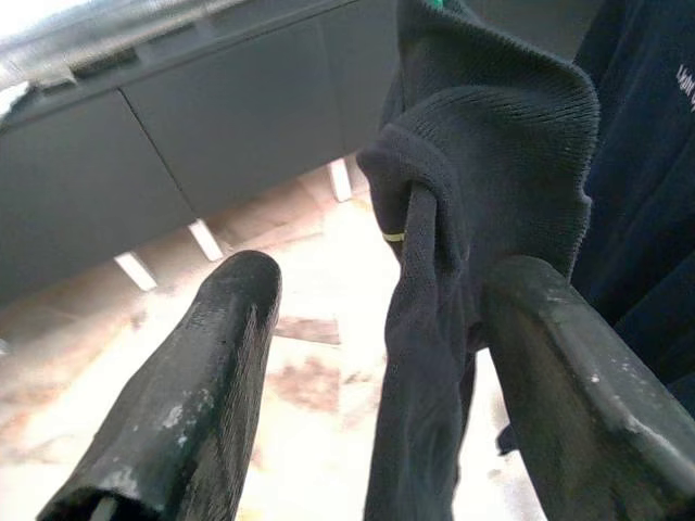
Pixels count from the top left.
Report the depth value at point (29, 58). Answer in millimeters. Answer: approx. 740 millimeters
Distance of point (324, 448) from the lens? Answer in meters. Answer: approx. 0.808 meters
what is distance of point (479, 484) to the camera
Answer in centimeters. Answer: approx. 72.5 centimeters
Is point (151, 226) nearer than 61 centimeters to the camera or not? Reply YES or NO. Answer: NO
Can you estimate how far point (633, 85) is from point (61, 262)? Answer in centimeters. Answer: approx. 97.2 centimeters
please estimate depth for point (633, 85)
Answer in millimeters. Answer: approx. 298 millimeters
